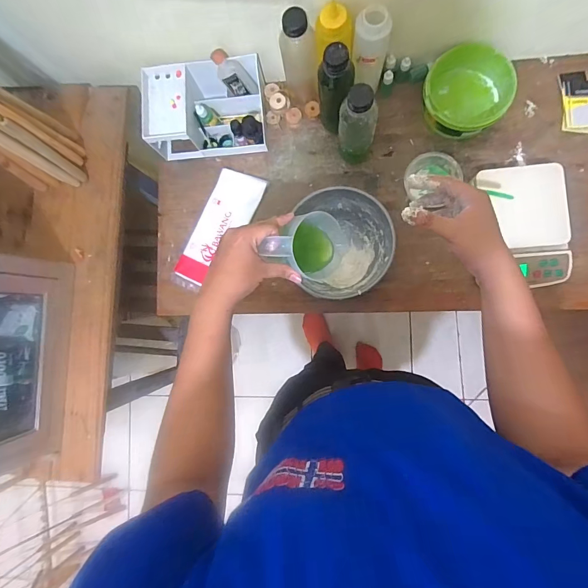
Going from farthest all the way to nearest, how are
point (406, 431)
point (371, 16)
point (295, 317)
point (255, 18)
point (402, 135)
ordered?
1. point (295, 317)
2. point (402, 135)
3. point (255, 18)
4. point (371, 16)
5. point (406, 431)

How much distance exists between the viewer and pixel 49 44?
0.67m

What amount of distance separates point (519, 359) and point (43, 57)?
0.97m

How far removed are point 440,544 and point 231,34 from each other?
0.81m

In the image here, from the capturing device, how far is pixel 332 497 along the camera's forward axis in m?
0.27

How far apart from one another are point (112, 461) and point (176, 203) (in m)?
1.33

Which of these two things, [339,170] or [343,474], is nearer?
[343,474]

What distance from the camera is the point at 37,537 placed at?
1339 millimetres

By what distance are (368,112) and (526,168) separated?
319 millimetres

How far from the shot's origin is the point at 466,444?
0.30 metres

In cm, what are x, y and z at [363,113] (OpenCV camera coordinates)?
(11.3, -29.3, 57.2)

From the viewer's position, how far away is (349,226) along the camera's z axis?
2.356 ft

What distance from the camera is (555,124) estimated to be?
2.242ft

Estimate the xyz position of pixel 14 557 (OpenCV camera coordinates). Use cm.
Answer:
(-101.0, 95.3, 127.5)

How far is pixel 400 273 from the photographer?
699 mm

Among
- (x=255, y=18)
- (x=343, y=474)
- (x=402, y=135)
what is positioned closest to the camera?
(x=343, y=474)

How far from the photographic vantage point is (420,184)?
0.46m

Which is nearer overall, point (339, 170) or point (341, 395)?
point (341, 395)

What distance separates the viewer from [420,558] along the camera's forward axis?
0.680 ft

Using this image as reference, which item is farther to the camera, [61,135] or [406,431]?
[61,135]

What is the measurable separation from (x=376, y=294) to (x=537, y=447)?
0.38m

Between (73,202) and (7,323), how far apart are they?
25.8 cm

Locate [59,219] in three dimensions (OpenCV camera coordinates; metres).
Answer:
(-0.470, -0.150, 0.706)
